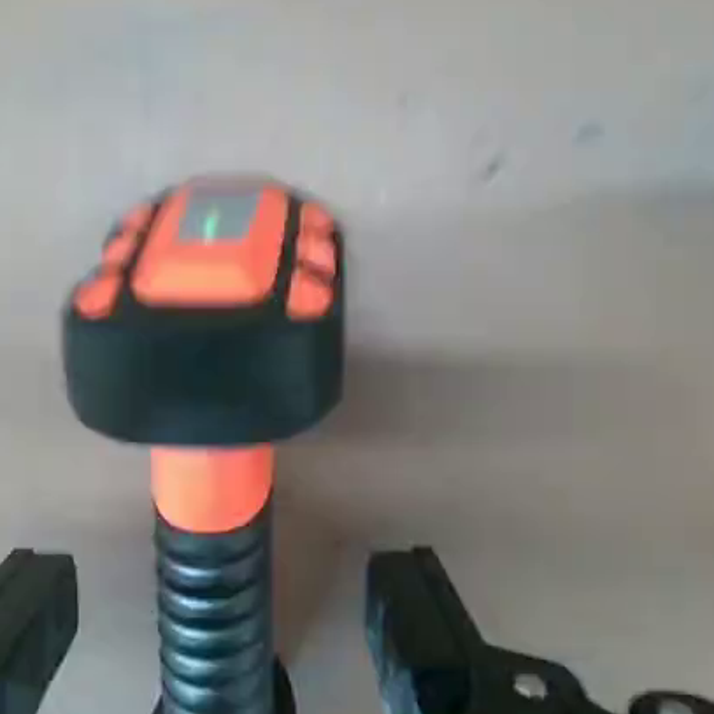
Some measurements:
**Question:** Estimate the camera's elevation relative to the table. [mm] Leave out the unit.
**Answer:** 237

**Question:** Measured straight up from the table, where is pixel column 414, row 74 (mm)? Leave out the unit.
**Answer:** 0

